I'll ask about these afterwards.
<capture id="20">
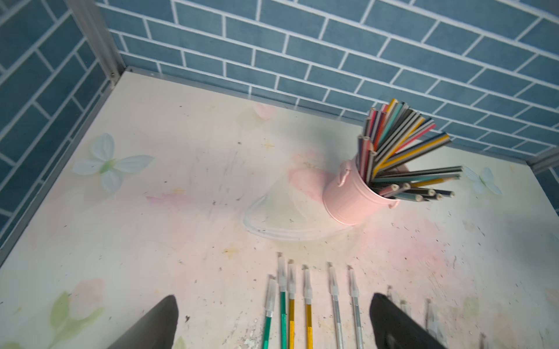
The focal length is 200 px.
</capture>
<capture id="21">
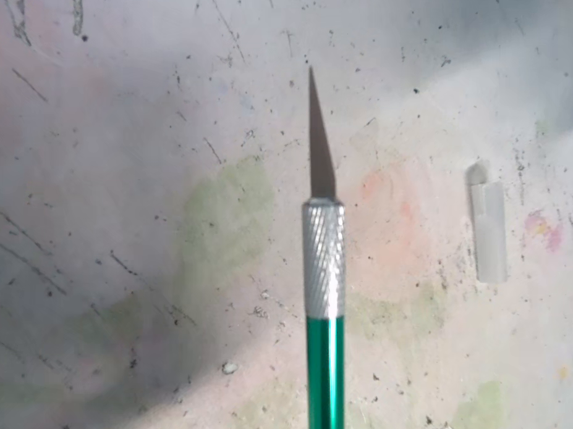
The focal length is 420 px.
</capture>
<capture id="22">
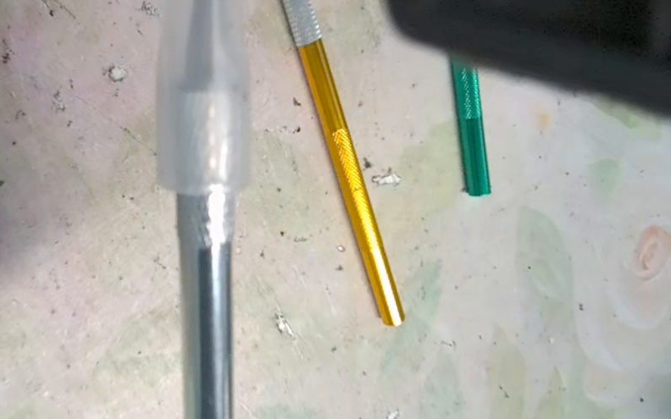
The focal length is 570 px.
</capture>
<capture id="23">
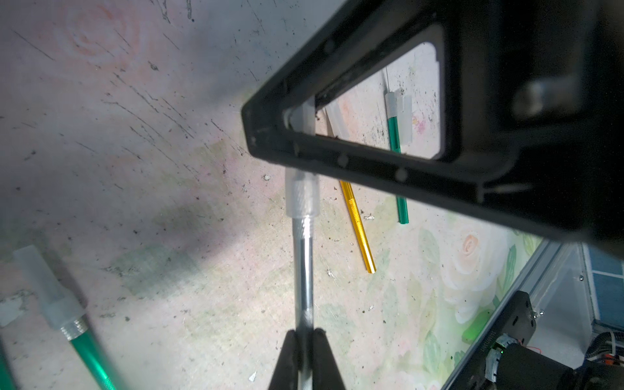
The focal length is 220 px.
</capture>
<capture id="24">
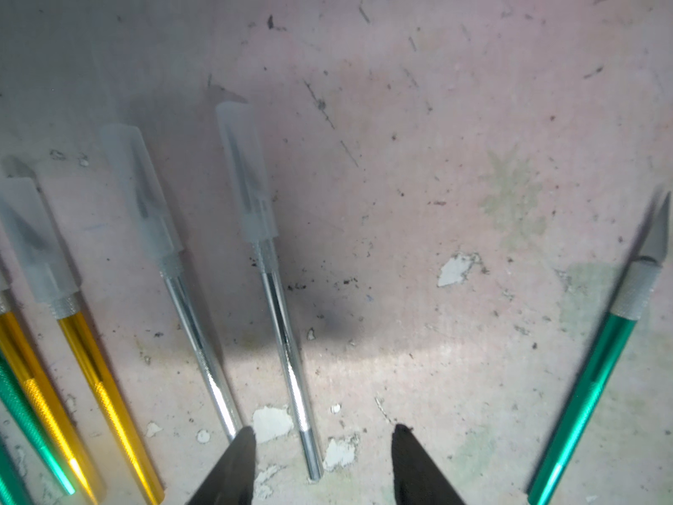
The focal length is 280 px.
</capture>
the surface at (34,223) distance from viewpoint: 3.7 in
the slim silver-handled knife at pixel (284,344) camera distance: 4.2 in
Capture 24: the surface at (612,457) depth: 5.3 in
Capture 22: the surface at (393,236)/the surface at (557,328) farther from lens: The surface at (557,328)
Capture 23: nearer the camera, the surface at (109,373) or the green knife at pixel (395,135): The surface at (109,373)
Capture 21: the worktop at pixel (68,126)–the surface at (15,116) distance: 0.4 in
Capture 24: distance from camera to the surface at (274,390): 4.5 in
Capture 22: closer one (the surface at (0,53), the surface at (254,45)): The surface at (0,53)
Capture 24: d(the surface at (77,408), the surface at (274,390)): 3.3 in
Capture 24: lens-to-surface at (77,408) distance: 4.3 in
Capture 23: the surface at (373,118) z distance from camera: 7.5 in
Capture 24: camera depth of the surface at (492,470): 5.2 in
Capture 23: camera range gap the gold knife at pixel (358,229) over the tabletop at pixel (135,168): 2.5 in
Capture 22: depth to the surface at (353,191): 7.3 in
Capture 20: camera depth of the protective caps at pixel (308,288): 11.9 in
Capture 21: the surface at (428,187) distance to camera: 6.4 in
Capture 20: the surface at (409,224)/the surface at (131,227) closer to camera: The surface at (131,227)
